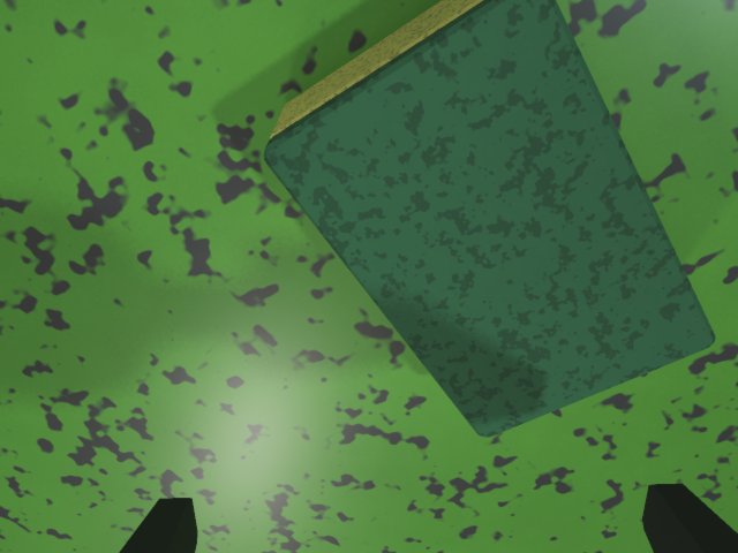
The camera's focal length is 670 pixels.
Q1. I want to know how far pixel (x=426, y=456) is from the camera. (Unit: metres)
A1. 0.22 metres

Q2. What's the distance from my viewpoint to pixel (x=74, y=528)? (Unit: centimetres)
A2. 24 centimetres

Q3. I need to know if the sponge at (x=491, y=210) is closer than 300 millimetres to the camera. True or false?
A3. true

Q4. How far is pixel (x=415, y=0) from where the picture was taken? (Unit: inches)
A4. 6 inches

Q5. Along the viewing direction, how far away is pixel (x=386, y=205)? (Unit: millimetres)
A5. 136 millimetres

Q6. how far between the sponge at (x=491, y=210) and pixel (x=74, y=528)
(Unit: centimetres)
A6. 20 centimetres

